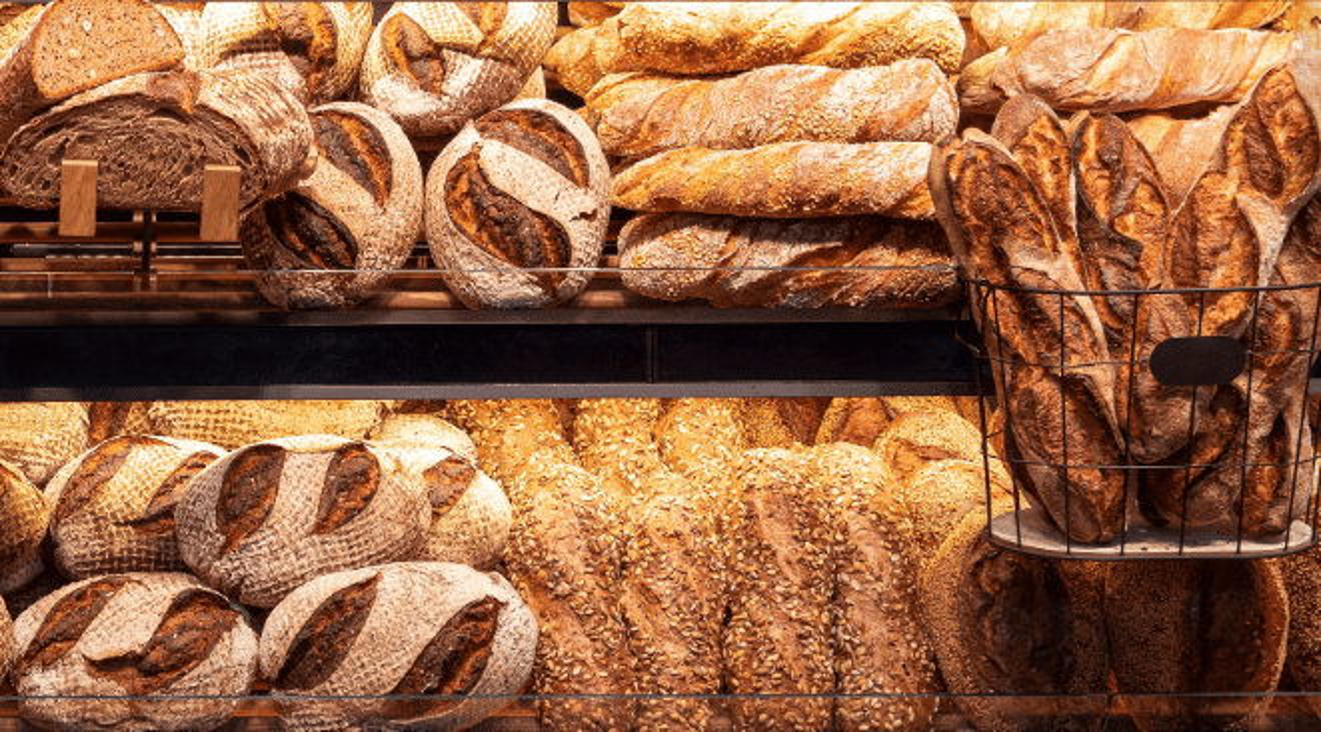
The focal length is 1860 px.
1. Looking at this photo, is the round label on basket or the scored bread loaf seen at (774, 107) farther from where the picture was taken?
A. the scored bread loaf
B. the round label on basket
A
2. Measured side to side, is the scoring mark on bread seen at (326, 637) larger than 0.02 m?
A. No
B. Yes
B
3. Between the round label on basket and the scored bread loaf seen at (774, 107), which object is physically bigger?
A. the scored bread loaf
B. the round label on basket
A
